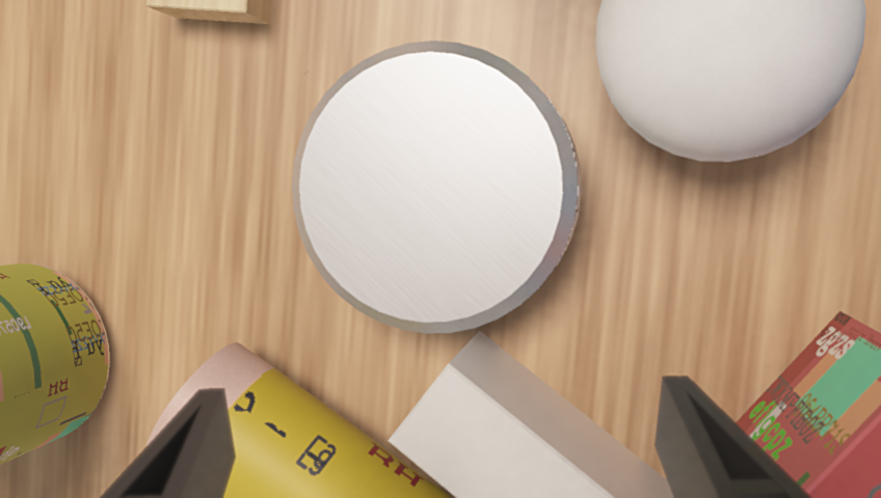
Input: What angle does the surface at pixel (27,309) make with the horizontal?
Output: 90 degrees.
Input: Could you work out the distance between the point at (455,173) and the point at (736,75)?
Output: 80 millimetres.
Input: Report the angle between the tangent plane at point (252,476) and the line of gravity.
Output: 82 degrees.
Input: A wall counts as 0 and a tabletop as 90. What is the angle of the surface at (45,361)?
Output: 0 degrees.
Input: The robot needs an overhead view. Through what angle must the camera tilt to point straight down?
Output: 13 degrees.
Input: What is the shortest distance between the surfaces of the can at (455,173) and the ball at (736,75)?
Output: 14 millimetres.
